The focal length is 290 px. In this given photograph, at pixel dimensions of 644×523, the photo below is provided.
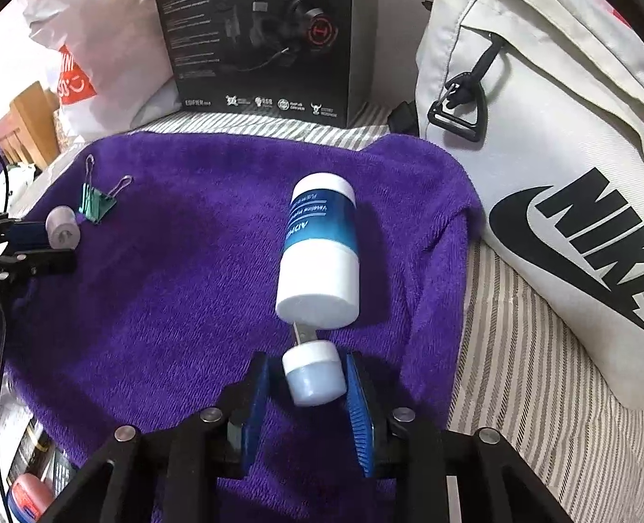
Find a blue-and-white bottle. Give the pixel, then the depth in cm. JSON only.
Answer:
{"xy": [321, 250], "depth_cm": 11.9}

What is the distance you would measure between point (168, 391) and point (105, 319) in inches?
2.58

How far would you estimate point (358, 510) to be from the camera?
8.4cm

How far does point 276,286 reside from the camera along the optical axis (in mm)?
148

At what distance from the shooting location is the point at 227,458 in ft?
0.196

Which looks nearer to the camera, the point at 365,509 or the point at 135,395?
the point at 365,509

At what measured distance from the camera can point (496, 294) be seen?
0.153 metres

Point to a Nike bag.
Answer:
(559, 180)

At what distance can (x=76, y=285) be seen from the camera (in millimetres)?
148

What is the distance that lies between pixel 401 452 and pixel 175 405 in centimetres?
10.3

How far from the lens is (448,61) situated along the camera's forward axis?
0.418ft

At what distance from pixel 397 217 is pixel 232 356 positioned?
0.386ft

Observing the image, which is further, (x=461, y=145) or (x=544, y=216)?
(x=461, y=145)

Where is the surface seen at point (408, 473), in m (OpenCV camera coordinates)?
(0.022, 0.050, 0.053)

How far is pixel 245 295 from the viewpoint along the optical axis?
146 mm

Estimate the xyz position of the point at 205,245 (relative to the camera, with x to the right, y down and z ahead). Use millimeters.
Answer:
(-71, -11, 166)

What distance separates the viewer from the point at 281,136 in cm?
25.0

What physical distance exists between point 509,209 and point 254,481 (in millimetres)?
185

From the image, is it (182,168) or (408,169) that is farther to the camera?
(182,168)

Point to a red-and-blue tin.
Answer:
(28, 497)
